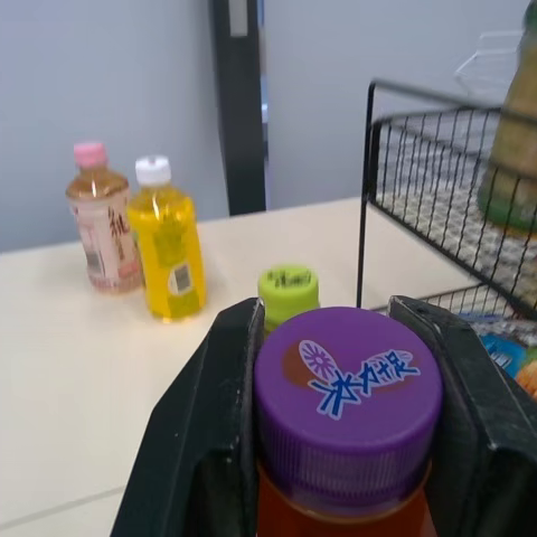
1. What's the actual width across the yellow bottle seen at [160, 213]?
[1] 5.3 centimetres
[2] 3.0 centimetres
[1] 5.3 centimetres
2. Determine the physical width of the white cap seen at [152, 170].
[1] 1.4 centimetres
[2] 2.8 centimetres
[2] 2.8 centimetres
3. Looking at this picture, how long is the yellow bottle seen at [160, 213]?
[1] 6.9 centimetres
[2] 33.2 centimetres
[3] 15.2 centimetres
[3] 15.2 centimetres
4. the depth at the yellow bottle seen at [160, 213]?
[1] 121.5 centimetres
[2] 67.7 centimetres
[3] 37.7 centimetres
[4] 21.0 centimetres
[3] 37.7 centimetres
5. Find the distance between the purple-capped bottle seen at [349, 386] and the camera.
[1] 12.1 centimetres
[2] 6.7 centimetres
[2] 6.7 centimetres
